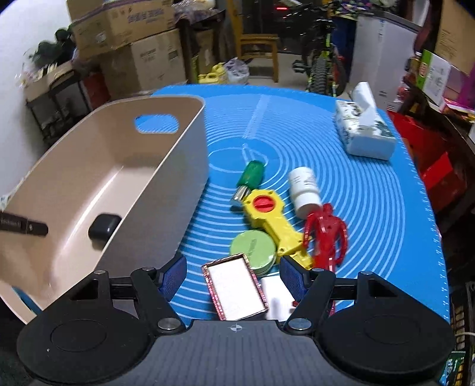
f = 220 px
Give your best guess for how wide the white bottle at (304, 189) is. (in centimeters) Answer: 3.7 cm
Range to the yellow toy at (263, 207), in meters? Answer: 0.263 m
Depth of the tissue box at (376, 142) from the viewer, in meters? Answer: 0.319 m
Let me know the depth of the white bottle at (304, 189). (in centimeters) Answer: 26.0 cm
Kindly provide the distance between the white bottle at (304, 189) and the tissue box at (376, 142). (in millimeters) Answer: 197 mm
